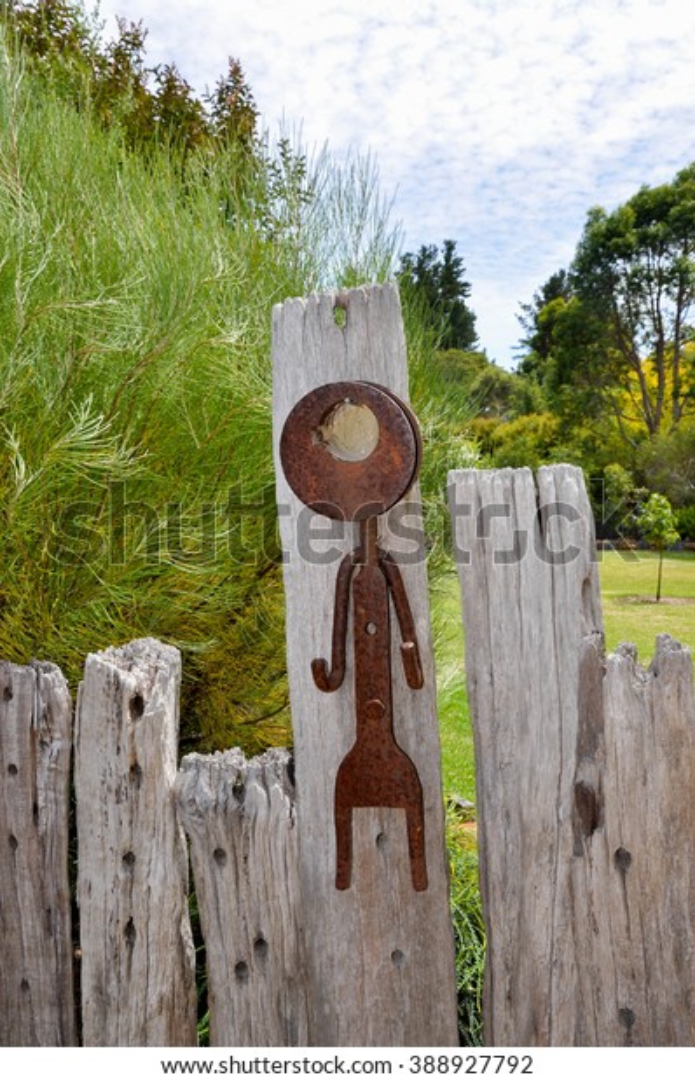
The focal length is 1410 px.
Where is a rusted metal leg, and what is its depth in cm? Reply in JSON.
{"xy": [416, 845], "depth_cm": 207.5}
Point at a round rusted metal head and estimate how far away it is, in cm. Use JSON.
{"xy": [350, 451], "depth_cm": 217.9}
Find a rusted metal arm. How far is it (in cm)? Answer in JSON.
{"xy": [339, 630], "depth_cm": 207.6}
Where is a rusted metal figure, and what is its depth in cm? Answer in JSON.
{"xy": [371, 588], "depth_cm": 207.2}
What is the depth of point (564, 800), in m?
2.067
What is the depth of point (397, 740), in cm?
208.9
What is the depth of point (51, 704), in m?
2.317
